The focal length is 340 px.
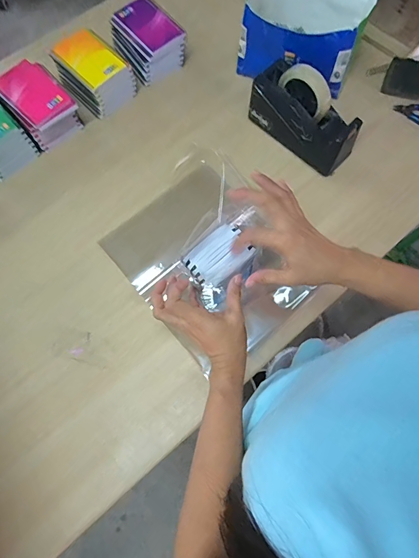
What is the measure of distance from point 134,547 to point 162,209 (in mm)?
1332

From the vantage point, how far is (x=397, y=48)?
2.533 feet

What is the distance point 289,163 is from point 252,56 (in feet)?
0.742

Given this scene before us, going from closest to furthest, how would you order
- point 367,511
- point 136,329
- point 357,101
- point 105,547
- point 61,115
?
point 367,511
point 136,329
point 61,115
point 357,101
point 105,547

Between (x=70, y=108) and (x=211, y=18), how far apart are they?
402 mm

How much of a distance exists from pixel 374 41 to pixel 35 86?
28.13 inches

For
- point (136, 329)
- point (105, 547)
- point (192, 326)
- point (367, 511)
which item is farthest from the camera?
point (105, 547)

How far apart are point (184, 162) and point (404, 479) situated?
1.991 feet

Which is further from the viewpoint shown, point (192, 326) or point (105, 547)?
point (105, 547)

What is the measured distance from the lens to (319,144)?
61.6 centimetres

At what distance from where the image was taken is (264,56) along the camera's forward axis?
66.9 cm

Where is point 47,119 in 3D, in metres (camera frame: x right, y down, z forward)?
(-0.293, -0.290, 0.620)

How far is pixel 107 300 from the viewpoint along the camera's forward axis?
1.919 ft

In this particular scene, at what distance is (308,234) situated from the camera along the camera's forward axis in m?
0.387

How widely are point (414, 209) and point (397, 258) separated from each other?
0.997m

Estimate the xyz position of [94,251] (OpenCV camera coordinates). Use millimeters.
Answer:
(-205, -50, 607)

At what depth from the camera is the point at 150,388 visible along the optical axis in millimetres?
544

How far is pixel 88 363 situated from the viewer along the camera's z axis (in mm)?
560

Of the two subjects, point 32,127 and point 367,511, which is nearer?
point 367,511

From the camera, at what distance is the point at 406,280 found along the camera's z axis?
37.7 cm

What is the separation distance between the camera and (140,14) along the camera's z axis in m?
0.688

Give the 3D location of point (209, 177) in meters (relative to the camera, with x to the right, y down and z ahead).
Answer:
(0.000, -0.194, 0.653)

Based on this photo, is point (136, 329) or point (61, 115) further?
point (61, 115)
